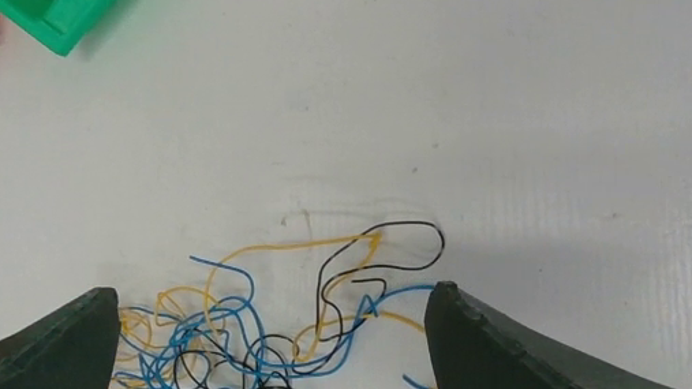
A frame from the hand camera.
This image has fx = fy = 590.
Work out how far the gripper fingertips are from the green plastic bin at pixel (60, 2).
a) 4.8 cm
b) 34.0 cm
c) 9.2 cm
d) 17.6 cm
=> b
